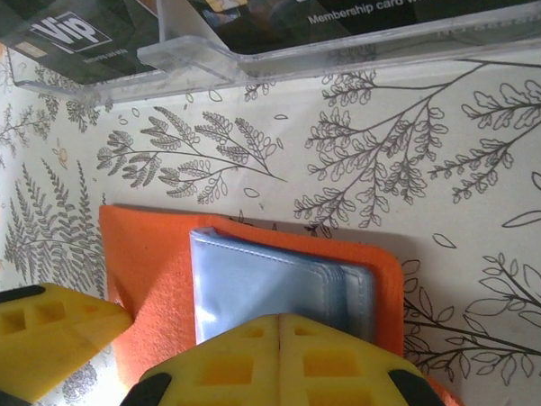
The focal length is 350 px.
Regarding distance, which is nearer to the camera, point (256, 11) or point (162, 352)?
point (256, 11)

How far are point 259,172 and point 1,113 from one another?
0.736ft

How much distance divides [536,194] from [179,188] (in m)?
0.116

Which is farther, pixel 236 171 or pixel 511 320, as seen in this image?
pixel 236 171

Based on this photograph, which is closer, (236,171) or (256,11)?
(256,11)

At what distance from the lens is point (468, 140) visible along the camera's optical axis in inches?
3.17

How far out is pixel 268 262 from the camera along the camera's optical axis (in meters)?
0.103

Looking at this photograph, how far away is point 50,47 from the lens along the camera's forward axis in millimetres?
135

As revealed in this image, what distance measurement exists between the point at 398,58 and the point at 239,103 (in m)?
0.053

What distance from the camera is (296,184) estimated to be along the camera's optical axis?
0.109 metres

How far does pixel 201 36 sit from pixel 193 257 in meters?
0.072

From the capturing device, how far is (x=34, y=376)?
150mm

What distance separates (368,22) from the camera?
7.8 centimetres

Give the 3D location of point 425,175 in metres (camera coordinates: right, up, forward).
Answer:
(0.039, 0.007, 0.087)

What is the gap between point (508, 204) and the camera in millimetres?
78

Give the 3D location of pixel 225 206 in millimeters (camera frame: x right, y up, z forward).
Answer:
(-16, -1, 128)

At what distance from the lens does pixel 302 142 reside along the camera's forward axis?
0.348 feet

